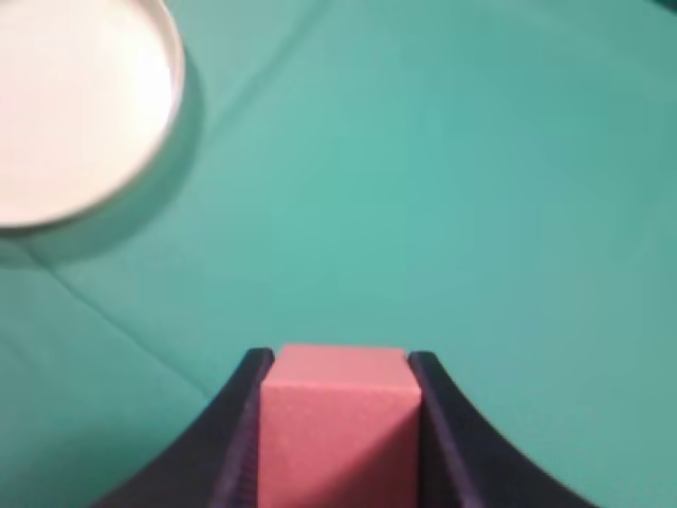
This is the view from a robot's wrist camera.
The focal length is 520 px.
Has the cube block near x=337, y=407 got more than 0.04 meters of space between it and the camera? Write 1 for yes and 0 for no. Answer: 1
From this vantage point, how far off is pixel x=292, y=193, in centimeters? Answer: 33.0 centimeters
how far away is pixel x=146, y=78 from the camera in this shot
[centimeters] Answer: 34.0 centimeters
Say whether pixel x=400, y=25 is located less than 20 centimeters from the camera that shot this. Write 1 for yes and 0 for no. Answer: 0
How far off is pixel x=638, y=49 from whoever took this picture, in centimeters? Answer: 35.7 centimeters
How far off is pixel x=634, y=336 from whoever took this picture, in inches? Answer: 11.7 inches
